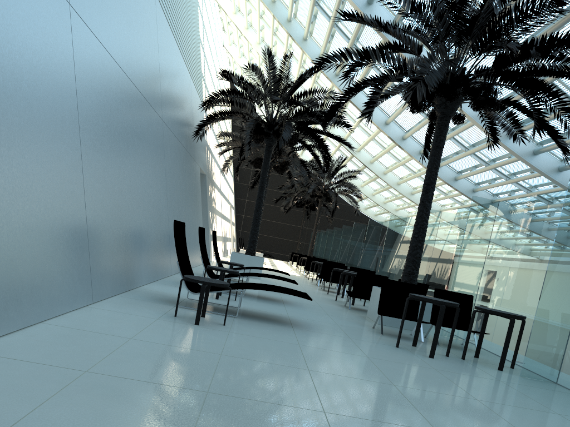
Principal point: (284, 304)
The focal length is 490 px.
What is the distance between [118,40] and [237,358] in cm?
554

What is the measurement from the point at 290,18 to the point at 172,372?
1989 cm

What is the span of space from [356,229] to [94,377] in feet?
58.6

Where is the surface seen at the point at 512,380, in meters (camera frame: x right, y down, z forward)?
(2.81, 0.95, 5.99)

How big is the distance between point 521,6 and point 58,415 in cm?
963

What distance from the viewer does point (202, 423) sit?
2755 millimetres

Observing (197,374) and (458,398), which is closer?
(197,374)

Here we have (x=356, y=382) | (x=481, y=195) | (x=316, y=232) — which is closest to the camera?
(x=356, y=382)

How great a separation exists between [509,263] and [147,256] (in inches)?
243

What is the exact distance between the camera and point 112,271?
21.2ft

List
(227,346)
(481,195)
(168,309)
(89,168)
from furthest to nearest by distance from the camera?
(481,195) → (168,309) → (89,168) → (227,346)

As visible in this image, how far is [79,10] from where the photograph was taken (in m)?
5.55

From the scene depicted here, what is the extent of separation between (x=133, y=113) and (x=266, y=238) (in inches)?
1247

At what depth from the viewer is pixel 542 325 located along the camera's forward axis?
6262 mm

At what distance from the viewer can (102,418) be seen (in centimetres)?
257

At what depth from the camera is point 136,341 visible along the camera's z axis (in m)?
4.34

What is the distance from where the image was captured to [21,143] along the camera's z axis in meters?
4.08

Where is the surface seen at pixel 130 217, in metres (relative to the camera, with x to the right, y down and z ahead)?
(-2.37, -1.33, 7.44)

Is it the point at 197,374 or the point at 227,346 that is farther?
the point at 227,346

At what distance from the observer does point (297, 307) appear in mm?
9224

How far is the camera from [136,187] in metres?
7.83

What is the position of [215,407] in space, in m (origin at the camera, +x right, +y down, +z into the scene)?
(-0.44, 0.66, 3.05)

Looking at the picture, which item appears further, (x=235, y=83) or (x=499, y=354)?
(x=235, y=83)
